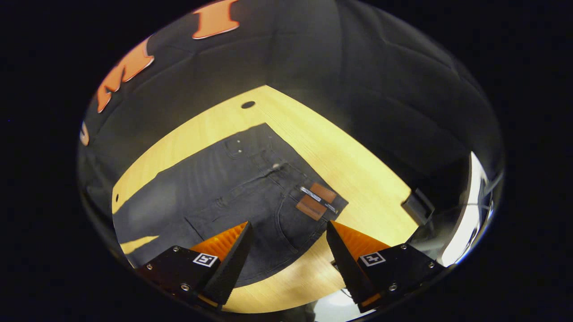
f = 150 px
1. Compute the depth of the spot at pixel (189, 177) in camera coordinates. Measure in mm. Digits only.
282
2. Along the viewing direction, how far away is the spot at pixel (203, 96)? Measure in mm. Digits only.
432
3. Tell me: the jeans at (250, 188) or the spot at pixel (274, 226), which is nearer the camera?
spot at pixel (274, 226)
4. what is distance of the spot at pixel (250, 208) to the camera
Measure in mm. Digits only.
220
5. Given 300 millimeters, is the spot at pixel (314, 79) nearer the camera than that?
nope
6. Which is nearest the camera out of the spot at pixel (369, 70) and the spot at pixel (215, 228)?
spot at pixel (215, 228)
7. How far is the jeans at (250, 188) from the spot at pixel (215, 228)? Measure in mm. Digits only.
105
